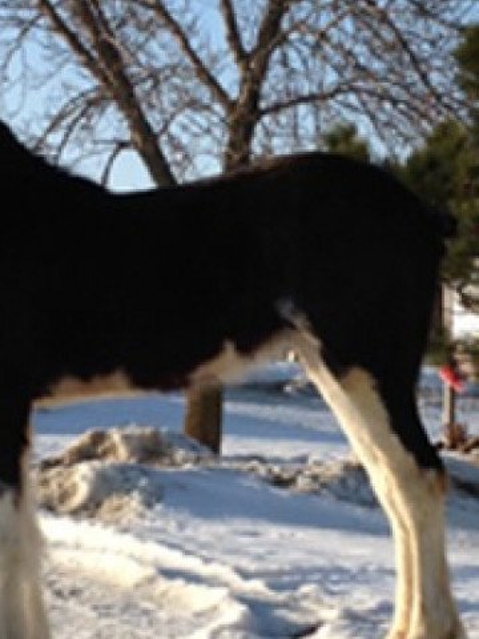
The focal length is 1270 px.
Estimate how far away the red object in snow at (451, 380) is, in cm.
1028.5
